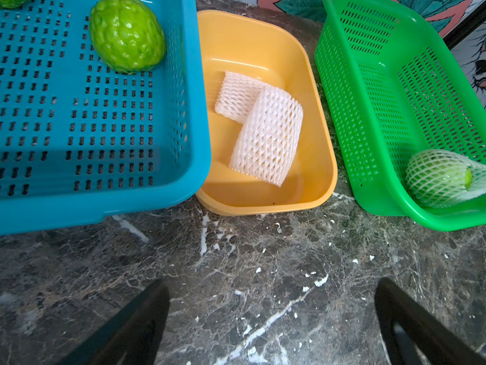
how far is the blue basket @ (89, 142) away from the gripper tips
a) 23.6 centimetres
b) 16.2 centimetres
a
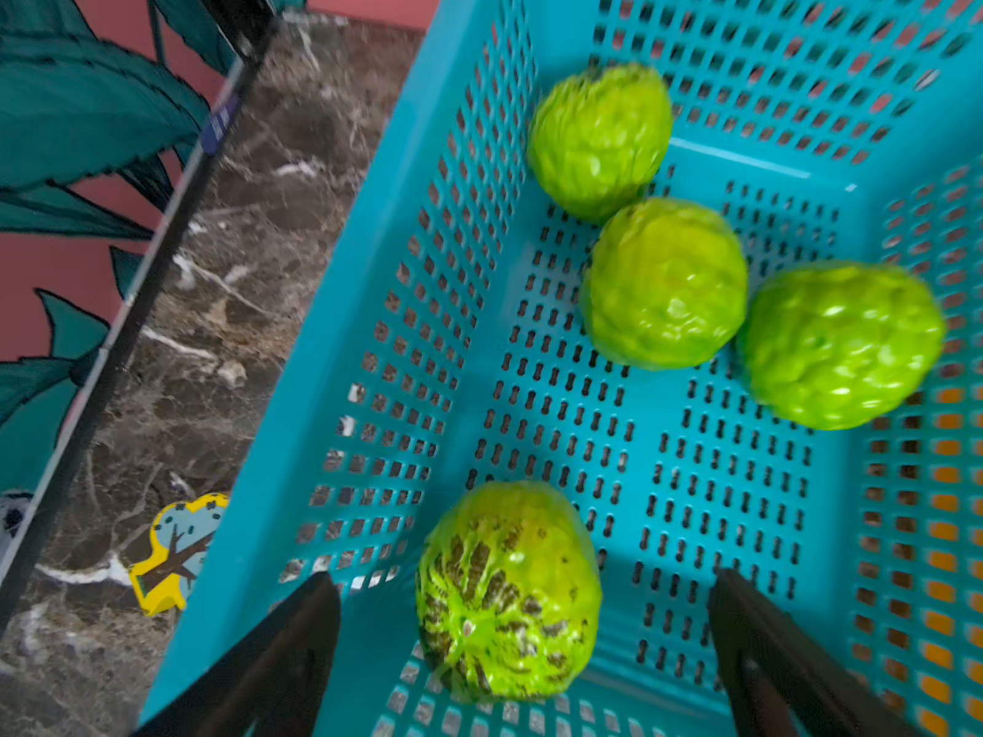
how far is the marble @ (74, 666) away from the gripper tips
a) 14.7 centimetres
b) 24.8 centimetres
b
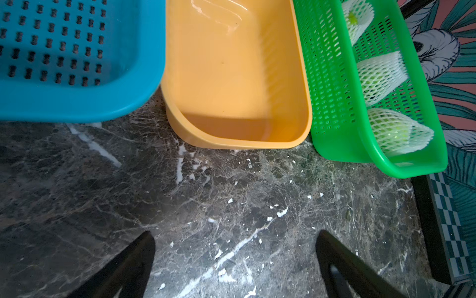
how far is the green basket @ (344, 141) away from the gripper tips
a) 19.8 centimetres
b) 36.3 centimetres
a
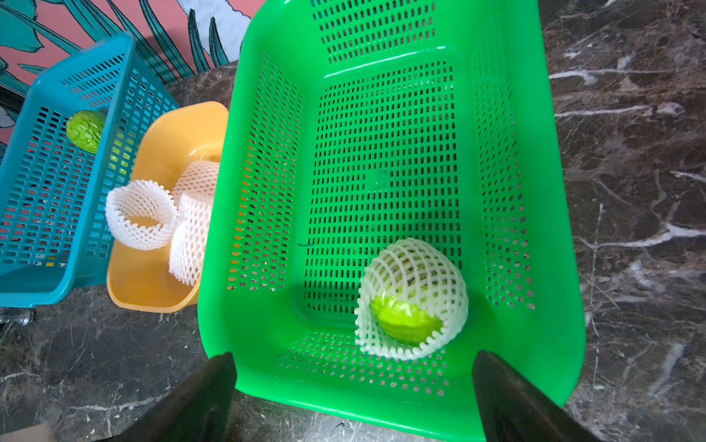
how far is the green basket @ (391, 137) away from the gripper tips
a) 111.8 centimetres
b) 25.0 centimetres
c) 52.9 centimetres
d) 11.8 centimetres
b
